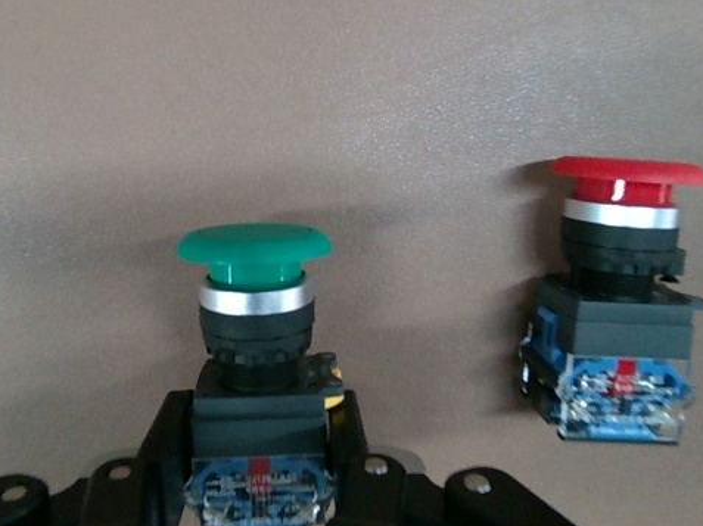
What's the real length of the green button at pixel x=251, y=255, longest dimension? about 3.5 centimeters
